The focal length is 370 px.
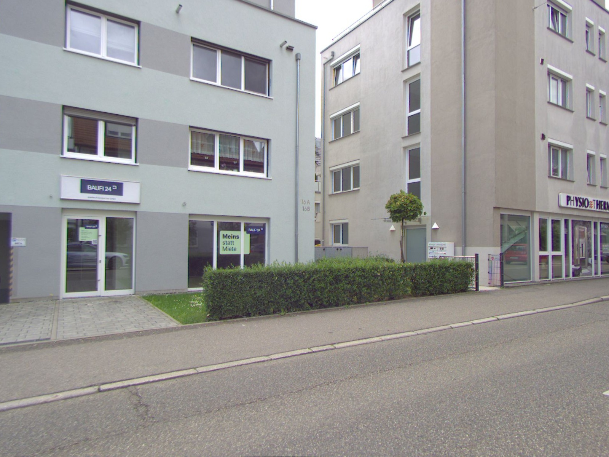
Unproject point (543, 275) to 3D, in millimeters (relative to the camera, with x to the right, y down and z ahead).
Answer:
(9248, 1741, 15029)

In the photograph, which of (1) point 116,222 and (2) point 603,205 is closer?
(1) point 116,222

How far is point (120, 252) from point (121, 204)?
234 cm

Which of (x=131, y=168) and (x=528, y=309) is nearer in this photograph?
(x=528, y=309)

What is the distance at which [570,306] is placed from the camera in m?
9.63

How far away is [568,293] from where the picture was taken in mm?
11313

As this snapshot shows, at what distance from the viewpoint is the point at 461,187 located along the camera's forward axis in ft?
44.8

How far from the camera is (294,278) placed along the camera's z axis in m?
8.08

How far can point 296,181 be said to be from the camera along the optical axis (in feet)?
45.1

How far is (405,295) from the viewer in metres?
9.97

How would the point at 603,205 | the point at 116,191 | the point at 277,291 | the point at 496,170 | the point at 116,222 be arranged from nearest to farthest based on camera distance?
the point at 277,291
the point at 116,191
the point at 116,222
the point at 496,170
the point at 603,205

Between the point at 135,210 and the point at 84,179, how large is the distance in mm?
1500

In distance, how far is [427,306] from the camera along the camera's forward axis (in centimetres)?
868

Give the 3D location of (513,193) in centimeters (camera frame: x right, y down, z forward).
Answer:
(737, -118, 1364)

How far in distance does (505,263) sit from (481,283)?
3.26 meters

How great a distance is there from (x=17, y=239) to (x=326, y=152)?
14.8 metres

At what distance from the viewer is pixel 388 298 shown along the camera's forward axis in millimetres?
9429

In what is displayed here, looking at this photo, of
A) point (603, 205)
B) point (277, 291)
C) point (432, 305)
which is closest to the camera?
point (277, 291)

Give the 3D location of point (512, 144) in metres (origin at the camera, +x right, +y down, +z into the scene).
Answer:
(7.33, -2.87, 13.69)

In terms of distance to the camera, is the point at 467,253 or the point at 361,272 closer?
the point at 361,272

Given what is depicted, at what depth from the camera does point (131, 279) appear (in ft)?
35.1

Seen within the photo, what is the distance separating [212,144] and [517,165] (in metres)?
10.8

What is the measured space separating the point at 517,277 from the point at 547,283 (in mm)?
1110
